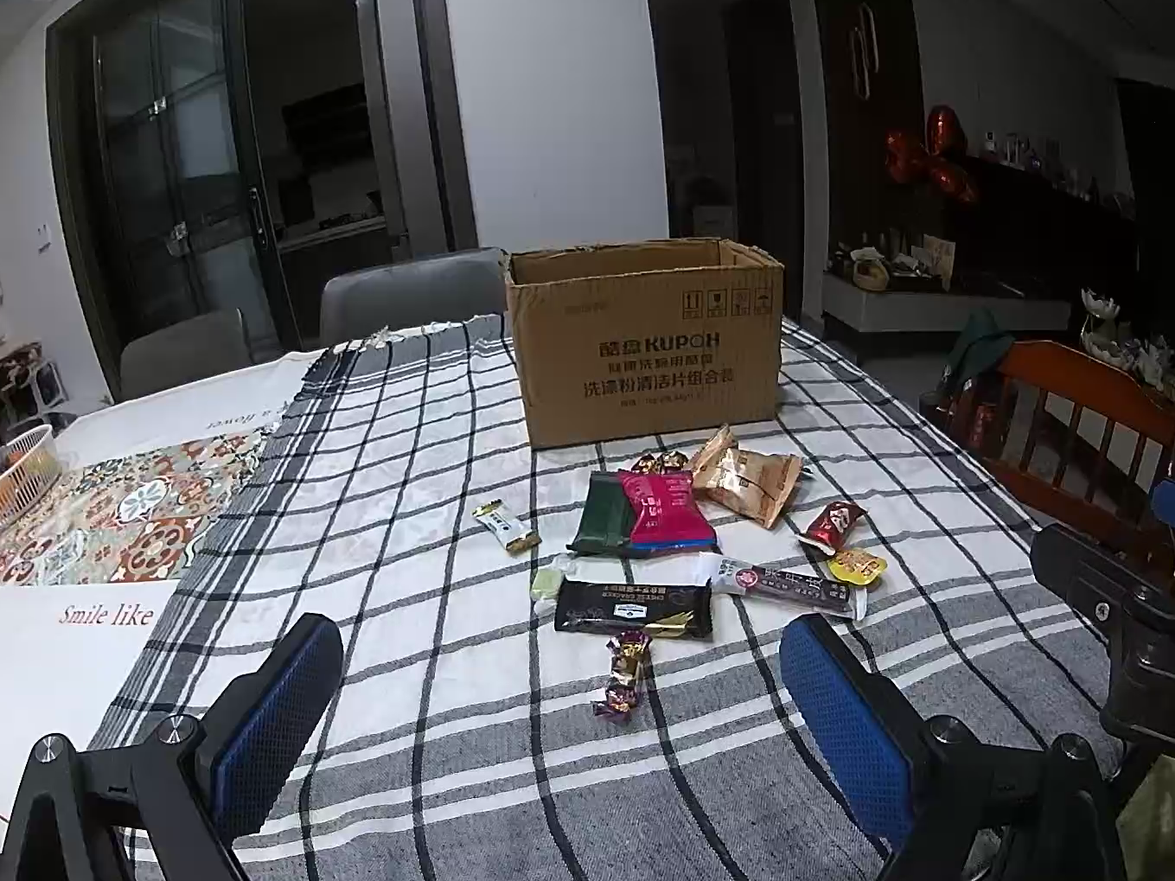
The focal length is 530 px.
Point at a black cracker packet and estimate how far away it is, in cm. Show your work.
Position in the image: (660, 610)
Opposite edges: (557, 607), (710, 612)
Apparent size = sqrt((710 - 557)**2 + (612 - 607)**2) = 153 px
Actual size ~ 8.9 cm
Depth = focal length * actual size / apparent size = 530 * 8.9 / 153 = 30.8 cm
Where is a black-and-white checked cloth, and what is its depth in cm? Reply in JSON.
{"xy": [463, 837], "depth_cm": 19.8}
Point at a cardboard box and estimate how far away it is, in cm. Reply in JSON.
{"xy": [651, 337], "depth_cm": 42.1}
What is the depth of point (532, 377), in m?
0.432
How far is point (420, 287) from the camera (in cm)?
88.7
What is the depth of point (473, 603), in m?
0.327
